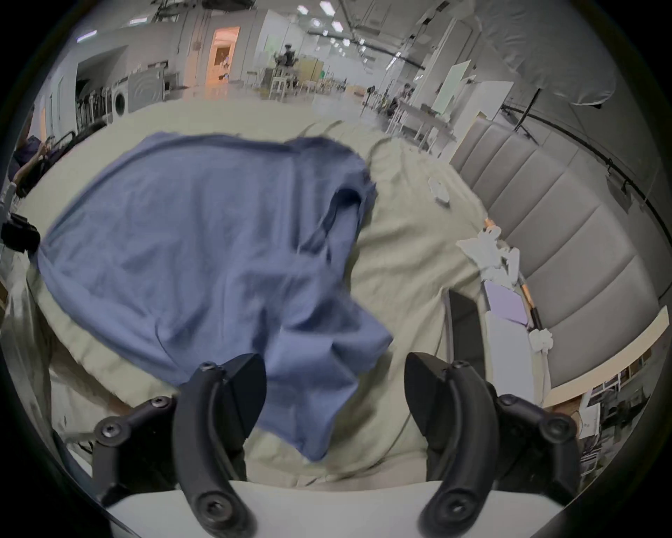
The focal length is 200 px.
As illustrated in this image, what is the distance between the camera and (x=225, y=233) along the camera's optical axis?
0.220 metres

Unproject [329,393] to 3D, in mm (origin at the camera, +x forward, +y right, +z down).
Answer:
(139, -6, 99)

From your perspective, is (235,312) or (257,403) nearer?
(257,403)

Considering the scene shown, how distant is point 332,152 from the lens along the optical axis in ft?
1.355

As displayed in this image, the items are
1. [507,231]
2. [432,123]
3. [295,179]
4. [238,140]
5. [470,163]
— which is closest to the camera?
[295,179]

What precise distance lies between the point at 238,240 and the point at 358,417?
231 millimetres

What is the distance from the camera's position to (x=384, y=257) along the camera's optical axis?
10.87 inches

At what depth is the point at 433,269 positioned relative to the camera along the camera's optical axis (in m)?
0.295

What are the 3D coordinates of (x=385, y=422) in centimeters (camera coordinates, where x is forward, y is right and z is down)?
(14.8, 4.6, 14.4)

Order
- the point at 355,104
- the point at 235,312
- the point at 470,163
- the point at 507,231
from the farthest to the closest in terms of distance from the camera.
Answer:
the point at 355,104
the point at 470,163
the point at 507,231
the point at 235,312

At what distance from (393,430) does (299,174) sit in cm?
39.0

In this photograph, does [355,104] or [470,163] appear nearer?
[470,163]

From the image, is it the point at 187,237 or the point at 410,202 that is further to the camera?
the point at 410,202

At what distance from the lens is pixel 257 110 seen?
587mm

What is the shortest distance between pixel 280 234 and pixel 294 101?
4.769 metres

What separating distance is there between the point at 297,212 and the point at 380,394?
247mm

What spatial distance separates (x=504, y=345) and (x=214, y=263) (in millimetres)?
446

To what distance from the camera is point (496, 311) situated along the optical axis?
0.929 ft

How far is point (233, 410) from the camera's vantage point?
62 mm

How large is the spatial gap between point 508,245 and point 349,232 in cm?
57.0

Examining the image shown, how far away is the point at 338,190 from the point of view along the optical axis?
29.2cm

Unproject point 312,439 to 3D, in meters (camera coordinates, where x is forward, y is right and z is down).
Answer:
(0.118, -0.019, 0.134)

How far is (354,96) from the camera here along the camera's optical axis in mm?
4983
